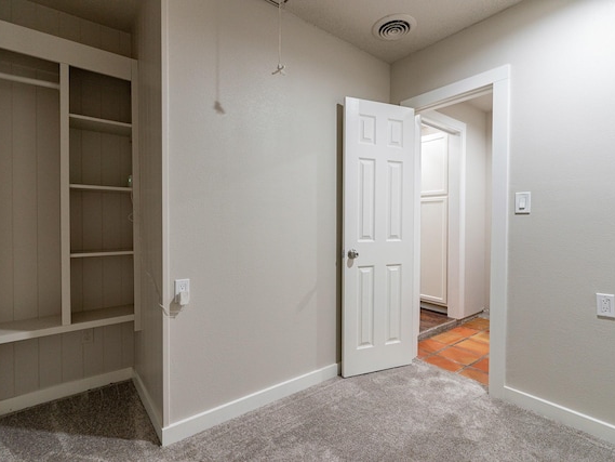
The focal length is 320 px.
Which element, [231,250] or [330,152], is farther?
[330,152]

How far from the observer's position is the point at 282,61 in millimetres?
2148

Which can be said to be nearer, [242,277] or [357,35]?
[242,277]

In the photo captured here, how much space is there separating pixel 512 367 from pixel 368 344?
3.19 feet

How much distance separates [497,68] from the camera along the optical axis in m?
2.12

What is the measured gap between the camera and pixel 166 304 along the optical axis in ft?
5.64

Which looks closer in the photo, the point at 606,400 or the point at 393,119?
the point at 606,400

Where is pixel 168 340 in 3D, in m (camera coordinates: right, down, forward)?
(-0.74, 0.58, 1.74)

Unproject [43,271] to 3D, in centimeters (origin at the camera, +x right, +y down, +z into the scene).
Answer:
(-171, 26, 214)

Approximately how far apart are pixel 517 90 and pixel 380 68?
45.0 inches

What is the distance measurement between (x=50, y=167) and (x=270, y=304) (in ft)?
5.53

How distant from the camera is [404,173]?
2579 millimetres

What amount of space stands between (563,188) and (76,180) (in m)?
3.13

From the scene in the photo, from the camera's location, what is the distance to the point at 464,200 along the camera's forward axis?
3707mm

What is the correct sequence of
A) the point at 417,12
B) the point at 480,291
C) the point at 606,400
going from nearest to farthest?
the point at 606,400 < the point at 417,12 < the point at 480,291

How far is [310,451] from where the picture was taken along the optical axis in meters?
1.64

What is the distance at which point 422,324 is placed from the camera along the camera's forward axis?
11.8ft

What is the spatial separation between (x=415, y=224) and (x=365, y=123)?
1.04 metres

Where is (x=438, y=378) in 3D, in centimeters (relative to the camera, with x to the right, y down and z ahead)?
(100, 112, 242)

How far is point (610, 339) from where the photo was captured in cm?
170

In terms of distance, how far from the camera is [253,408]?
2038mm

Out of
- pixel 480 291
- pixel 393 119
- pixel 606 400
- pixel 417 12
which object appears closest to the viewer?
pixel 606 400

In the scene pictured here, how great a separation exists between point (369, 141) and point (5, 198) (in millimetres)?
2392
